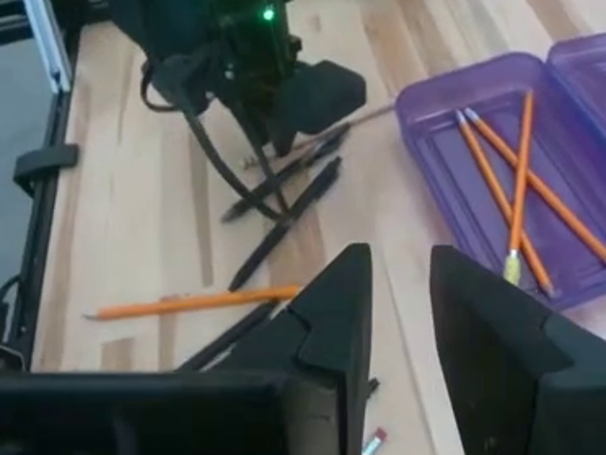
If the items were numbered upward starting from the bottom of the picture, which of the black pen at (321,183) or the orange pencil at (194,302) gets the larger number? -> The black pen.
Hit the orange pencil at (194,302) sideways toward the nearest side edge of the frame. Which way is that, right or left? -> Left.
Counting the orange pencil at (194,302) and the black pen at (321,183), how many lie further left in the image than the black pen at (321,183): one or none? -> One.
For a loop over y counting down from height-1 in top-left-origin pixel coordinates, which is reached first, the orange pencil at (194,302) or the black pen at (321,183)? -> The orange pencil.
